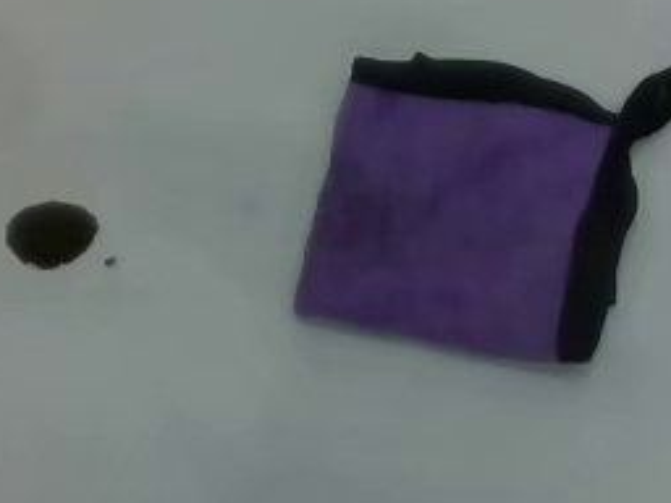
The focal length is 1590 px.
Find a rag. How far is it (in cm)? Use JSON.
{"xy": [460, 221], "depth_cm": 58.2}
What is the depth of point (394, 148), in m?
0.601
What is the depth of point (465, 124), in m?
0.604
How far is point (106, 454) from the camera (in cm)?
54.7
